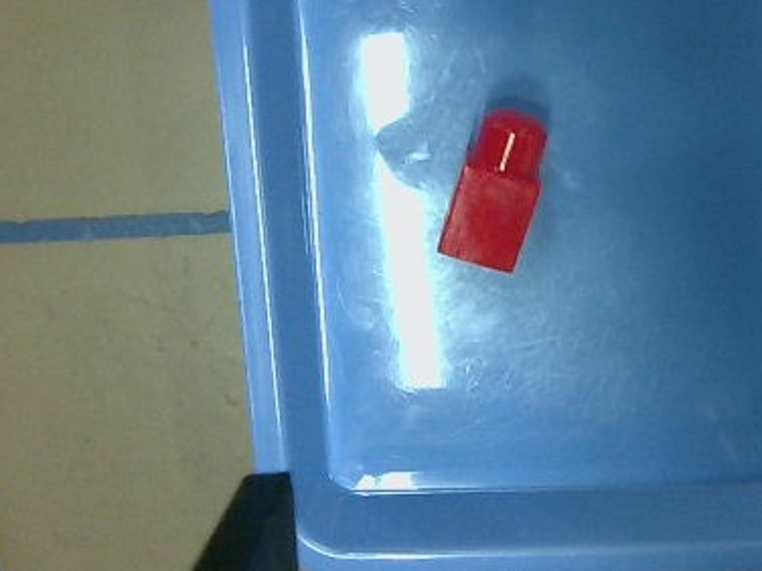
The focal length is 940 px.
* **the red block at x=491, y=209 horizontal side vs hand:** left
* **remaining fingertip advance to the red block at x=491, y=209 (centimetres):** 19.1
